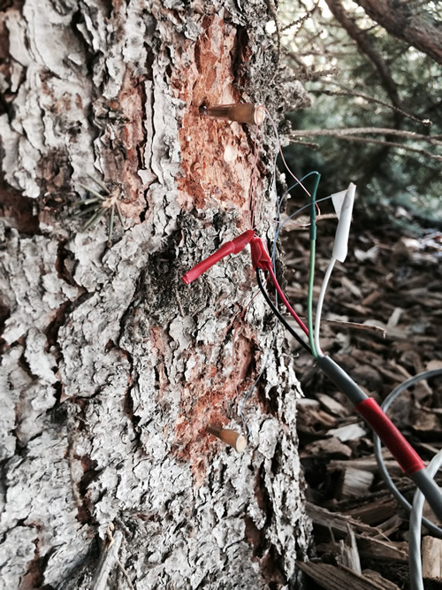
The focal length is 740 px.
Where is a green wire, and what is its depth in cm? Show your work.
Location: (312, 267)
Opposite edges: (314, 357), (317, 173)
Size in pixels = √((317 − 314)² + (357 − 173)²) = 184 px
Physical size ≈ 7.1 cm
Depth = focal length × physical size ÷ size in pixels = 740 × 7.1 ÷ 184 = 28.6 cm
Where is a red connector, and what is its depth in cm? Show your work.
Location: (219, 256)
Opposite edges: (183, 279), (254, 232)
Size in pixels = √((254 − 183)² + (279 − 232)²) = 85 px
Physical size ≈ 3.3 cm
Depth = focal length × physical size ÷ size in pixels = 740 × 3.3 ÷ 85 = 28.7 cm
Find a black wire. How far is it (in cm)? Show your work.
Location: (278, 314)
Opposite edges: (256, 269), (310, 354)
Size in pixels = √((310 − 256)² + (354 − 269)²) = 101 px
Physical size ≈ 4.2 cm
Depth = focal length × physical size ÷ size in pixels = 740 × 4.2 ÷ 101 = 30.8 cm
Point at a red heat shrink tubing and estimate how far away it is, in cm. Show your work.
Location: (390, 436)
Opposite edges: (362, 402), (418, 471)
Size in pixels = √((418 − 362)² + (471 − 402)²) = 89 px
Physical size ≈ 3.2 cm
Depth = focal length × physical size ÷ size in pixels = 740 × 3.2 ÷ 89 = 26.6 cm
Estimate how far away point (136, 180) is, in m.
0.28
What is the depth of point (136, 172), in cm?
28.0
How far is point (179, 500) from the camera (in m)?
0.33
